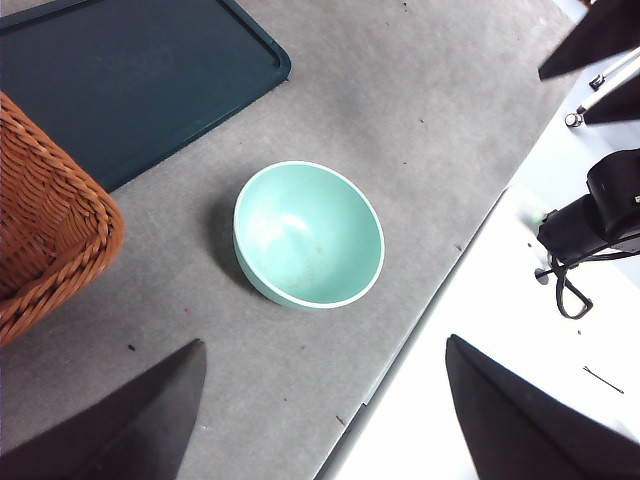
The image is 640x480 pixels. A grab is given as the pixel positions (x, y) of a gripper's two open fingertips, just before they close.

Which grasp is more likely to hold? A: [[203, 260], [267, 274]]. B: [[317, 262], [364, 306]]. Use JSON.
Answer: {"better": "B", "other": "slips"}

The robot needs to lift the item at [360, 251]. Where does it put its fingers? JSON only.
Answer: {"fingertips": [[280, 156], [291, 221]]}

